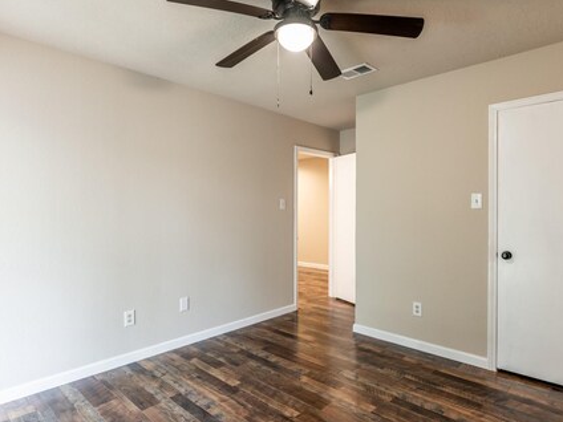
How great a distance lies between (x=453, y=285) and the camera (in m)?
2.96

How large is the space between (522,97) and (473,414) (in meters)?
2.26

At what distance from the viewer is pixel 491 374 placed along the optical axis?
266 centimetres

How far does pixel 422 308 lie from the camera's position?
10.3 ft

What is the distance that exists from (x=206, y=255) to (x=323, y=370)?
5.18ft

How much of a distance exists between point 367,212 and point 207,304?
1857 millimetres

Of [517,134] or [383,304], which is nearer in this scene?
[517,134]

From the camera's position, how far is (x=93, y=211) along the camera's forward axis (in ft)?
9.38

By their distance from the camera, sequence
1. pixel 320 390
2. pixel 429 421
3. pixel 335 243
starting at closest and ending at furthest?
1. pixel 429 421
2. pixel 320 390
3. pixel 335 243

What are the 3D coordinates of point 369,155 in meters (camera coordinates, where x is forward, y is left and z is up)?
(3.54, -0.89, 0.55)

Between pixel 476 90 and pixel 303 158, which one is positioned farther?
pixel 303 158

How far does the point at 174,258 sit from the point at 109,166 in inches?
38.5

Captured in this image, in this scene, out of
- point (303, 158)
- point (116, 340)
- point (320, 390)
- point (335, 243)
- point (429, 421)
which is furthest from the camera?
point (303, 158)

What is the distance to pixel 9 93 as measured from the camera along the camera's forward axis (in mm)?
2483

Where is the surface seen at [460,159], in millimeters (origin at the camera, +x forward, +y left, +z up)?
(2937, -1508, 426)

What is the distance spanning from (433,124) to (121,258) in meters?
2.92

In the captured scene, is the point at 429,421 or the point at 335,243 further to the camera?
the point at 335,243

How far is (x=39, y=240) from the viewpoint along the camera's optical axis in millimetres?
2593

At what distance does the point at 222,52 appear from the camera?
2.68m

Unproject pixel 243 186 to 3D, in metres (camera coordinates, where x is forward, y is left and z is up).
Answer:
(3.91, 0.40, 0.26)

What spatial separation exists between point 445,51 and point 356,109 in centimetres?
118

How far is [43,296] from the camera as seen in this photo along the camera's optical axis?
260cm

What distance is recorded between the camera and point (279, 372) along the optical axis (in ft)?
9.11
